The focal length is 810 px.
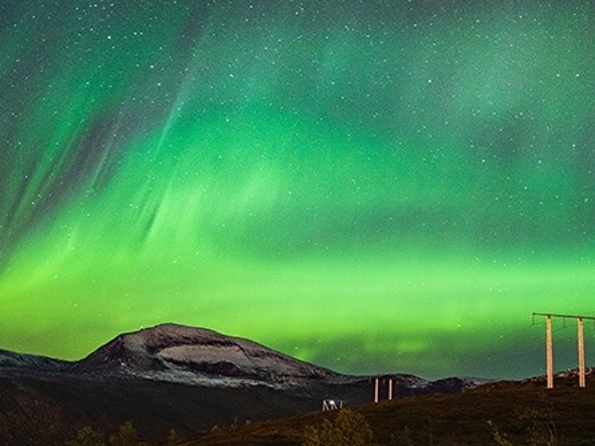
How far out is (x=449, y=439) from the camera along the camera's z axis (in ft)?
171

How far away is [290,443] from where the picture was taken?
5750 cm

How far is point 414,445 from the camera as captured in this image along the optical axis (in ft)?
168

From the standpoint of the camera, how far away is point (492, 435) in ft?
175

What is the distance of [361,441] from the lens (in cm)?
4291

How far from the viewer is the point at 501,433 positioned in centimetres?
5359

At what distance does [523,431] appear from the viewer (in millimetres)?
54455

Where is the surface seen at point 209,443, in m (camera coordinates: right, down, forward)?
(-6.98, 17.81, 66.36)

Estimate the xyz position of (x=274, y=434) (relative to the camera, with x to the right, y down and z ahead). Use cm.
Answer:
(-184, 1732, 6709)

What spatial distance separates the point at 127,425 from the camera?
195 ft

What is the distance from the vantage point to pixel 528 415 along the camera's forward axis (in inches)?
2335

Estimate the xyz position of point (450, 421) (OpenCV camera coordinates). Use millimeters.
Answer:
(12364, 15969, 65220)
